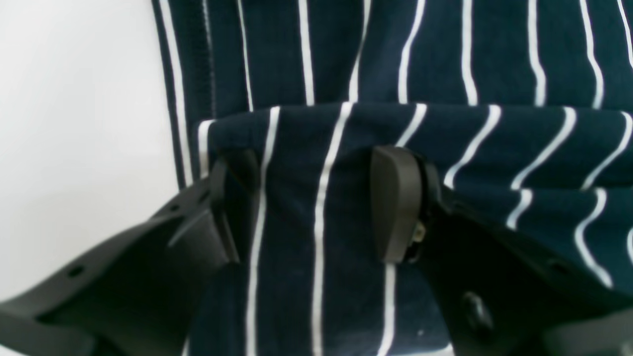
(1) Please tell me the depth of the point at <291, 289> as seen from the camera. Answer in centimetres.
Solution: 11.2 cm
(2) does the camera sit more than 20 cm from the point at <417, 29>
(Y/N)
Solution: N
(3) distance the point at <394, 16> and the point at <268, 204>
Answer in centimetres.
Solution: 9.8 cm
